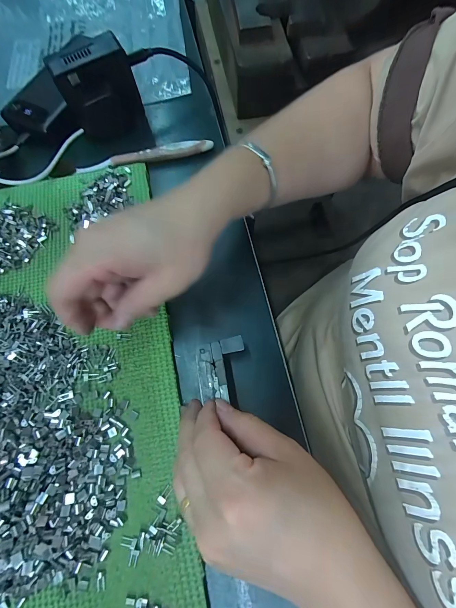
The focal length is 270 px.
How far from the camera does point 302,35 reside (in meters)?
0.296

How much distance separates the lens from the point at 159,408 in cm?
22.2

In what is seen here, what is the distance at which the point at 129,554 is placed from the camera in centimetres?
19.3

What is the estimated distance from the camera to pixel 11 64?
1.254ft

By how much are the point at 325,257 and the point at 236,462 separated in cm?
35.9

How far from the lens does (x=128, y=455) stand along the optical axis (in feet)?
0.689

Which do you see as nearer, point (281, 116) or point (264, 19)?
point (281, 116)

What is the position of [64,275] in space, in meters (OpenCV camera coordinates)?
(-0.090, -0.016, 0.152)

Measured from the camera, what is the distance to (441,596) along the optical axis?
0.403ft

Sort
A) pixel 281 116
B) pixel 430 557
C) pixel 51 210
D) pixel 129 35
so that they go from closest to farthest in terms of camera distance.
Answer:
pixel 430 557 < pixel 281 116 < pixel 51 210 < pixel 129 35

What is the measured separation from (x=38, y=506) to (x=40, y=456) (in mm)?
32

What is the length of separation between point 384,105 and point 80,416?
33.9 cm

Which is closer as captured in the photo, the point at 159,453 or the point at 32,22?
the point at 159,453

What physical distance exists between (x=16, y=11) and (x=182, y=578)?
715 mm

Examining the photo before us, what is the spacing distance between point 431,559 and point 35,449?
0.249 m

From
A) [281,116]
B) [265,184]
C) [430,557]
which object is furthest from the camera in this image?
[281,116]

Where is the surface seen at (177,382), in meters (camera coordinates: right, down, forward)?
(-0.043, 0.066, 0.231)

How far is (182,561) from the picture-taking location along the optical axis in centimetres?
19.0

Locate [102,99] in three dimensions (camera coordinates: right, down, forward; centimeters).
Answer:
(-13.6, -22.1, 29.7)

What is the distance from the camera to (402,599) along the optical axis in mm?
129

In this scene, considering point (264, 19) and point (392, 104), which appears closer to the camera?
point (392, 104)

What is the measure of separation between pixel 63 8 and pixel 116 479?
628mm

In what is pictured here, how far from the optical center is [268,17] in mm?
289
